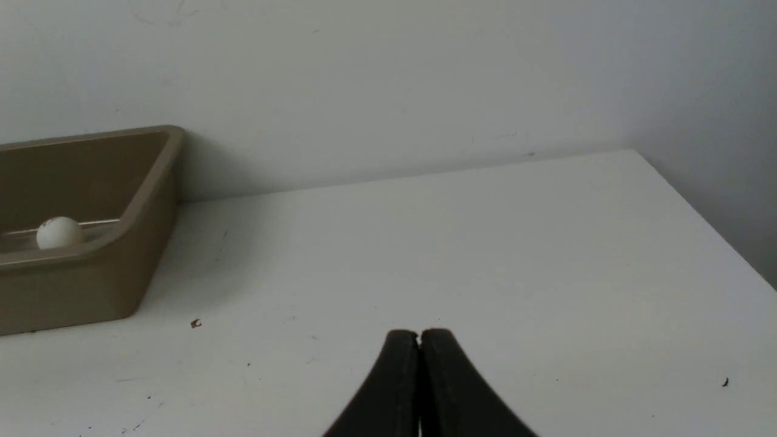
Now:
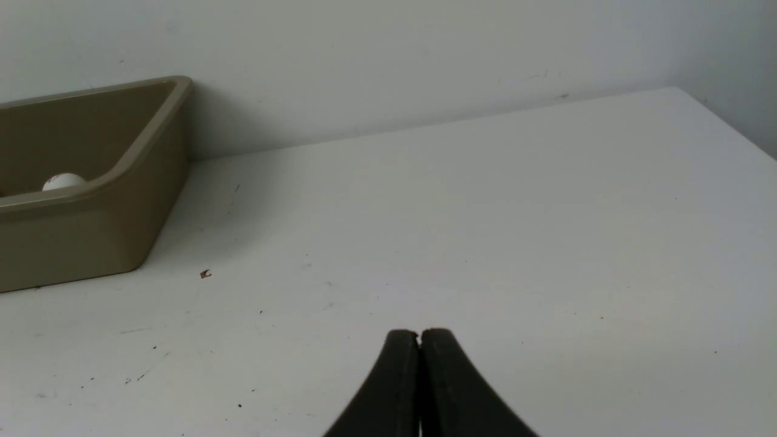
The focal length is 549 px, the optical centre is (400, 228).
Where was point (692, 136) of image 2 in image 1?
[651, 196]
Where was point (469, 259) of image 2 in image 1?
[444, 314]
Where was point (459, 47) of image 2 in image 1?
[438, 105]
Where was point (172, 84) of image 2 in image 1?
[166, 134]
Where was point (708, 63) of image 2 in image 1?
[667, 124]
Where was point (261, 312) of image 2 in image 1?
[249, 363]
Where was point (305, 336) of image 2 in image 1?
[291, 388]
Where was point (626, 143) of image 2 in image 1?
[590, 201]
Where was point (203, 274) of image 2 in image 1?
[193, 324]
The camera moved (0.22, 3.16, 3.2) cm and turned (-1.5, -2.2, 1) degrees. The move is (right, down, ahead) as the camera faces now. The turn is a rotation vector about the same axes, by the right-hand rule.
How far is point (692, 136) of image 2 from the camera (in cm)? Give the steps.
Match in image 1: (651, 196)
Lens distortion: small
Without the rotation = (651, 196) rotated by (1.5, 2.2, -1) degrees = (677, 176)
Shift in y = 176 - 136 = 40 px
Pixels from centre = 176 - 228 = -52 px
Depth = (focal length * move down - pixels from centre * move ahead) / shift = (549 * 3.16 - (-52) * 3.2) / 40 = (1734.84 - (-166.4)) / 40 = 1901.24 / 40 = 47.5 cm
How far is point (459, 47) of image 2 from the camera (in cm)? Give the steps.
Match in image 1: (438, 105)
Lens distortion: small
Without the rotation = (438, 105) rotated by (1.5, 2.2, -1) degrees = (457, 89)
Shift in y = 89 - 47 = 42 px
Pixels from centre = 89 - 228 = -139 px
Depth = (focal length * move down - pixels from centre * move ahead) / shift = (549 * 3.16 - (-139) * 3.2) / 42 = (1734.84 - (-444.8)) / 42 = 2179.64 / 42 = 51.9 cm
